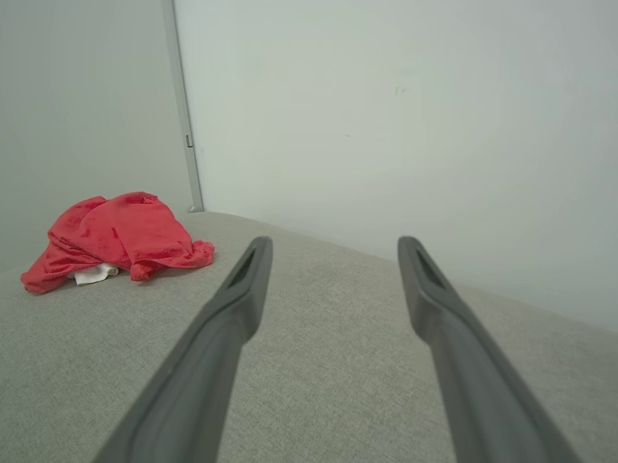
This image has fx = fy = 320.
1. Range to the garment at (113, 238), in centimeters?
43.3 cm
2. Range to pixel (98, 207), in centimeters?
48.0 cm
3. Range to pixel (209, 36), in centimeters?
80.4 cm
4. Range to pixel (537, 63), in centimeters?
42.2 cm
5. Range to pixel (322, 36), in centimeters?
61.8 cm
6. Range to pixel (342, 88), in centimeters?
62.7 cm
